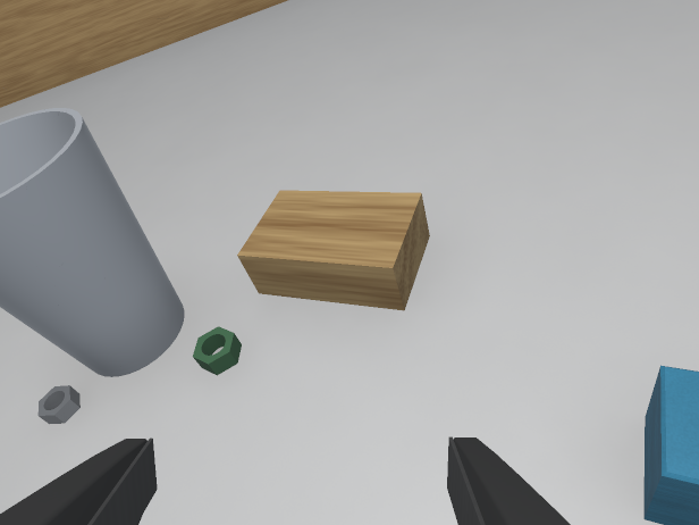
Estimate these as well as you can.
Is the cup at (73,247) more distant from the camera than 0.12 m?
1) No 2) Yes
2
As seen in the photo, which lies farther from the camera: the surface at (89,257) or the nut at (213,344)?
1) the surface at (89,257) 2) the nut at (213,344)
2
